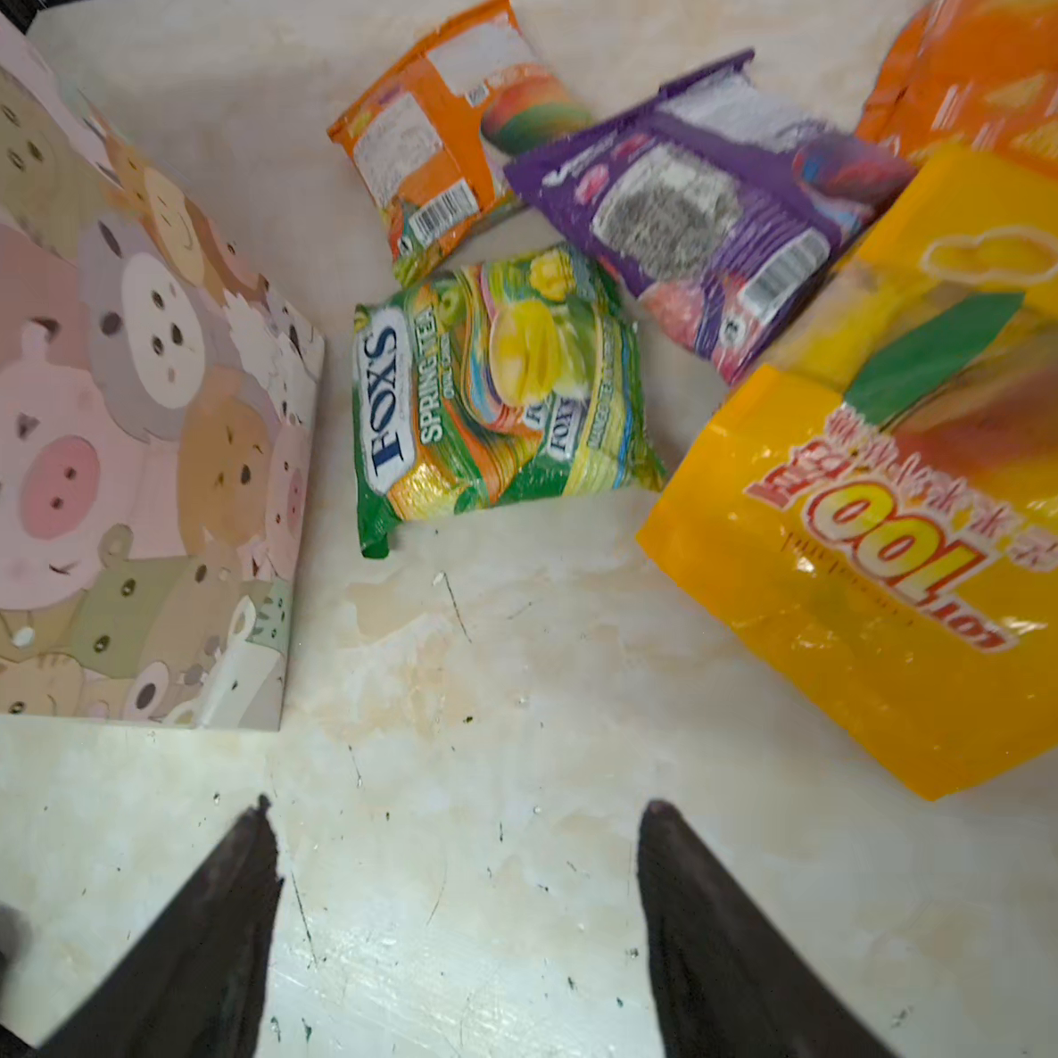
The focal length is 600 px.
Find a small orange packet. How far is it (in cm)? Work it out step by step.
Position in the image: (435, 127)
Edges: (370, 194), (548, 69)
Size in pixels = √((548 − 370)² + (194 − 69)²) = 218 px
Real size ≈ 11.5 cm
Depth = focal length × real size / size in pixels = 600 × 11.5 / 218 = 31.7 cm
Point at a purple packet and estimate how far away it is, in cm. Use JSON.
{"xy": [706, 209], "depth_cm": 24.7}
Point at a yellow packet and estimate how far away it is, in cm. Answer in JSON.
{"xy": [920, 543], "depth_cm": 18.4}
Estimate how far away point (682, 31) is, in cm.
34.6
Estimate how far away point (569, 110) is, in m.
0.311
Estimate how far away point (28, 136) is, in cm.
16.0
